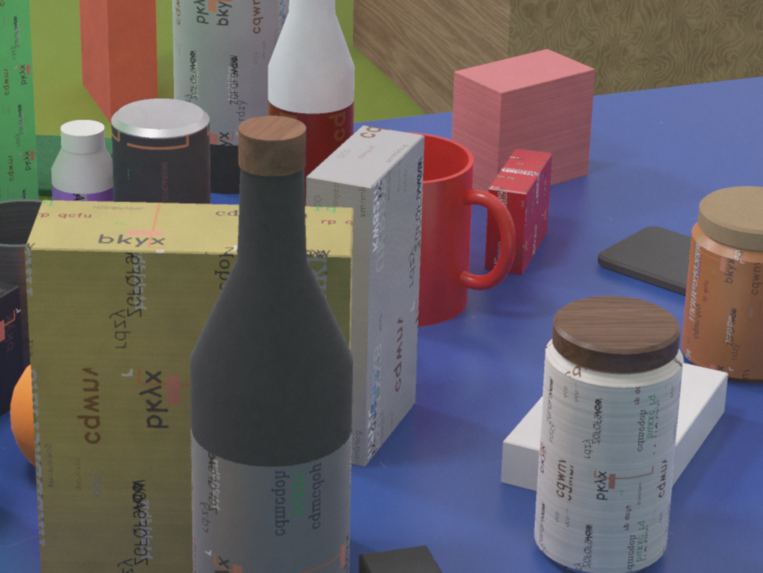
Q: Find the depth of the bottle at column 271, row 386. Use cm. Answer in a sentence.
A: The bottle at column 271, row 386 has a depth from the camera of 99.3 centimeters.
Q: What's the depth of point column 678, row 270 in this frame? Use cm. Answer in a sentence.
A: The range from the camera to point column 678, row 270 is 155.0 centimeters.
Q: The jar at column 608, row 434 — depth? Use cm. Answer in a sentence.
A: From the look of it, the jar at column 608, row 434 is 116.2 centimeters from the camera.
Q: Check whether the distance from the camera to point column 643, row 376 exceeds 300 centimeters.
A: No
Q: Camera-wise, point column 247, row 395 or the box at column 523, row 205, which is closer? Answer in a sentence.
A: Depth-wise, of point column 247, row 395 and the box at column 523, row 205, the nearer is point column 247, row 395.
